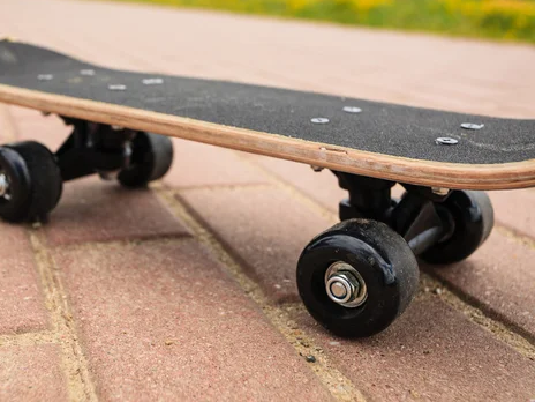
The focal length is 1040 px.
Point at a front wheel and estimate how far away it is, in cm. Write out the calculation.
Pixel: (358, 277)
Edges: (303, 302), (412, 252)
Apparent size = sqrt((412 - 303)**2 + (302 - 252)**2) = 120 px
Real size ~ 5.8 cm
Distance = focal length * real size / apparent size = 1040 * 5.8 / 120 = 50.3 cm
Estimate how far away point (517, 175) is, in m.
0.451
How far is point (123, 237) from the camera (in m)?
0.642
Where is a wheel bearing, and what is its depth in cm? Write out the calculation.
Pixel: (345, 285)
Edges: (331, 265), (360, 305)
Apparent size = sqrt((360 - 331)**2 + (305 - 265)**2) = 49 px
Real size ~ 2.4 cm
Distance = focal length * real size / apparent size = 1040 * 2.4 / 49 = 50.9 cm
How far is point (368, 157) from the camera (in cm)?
48.4
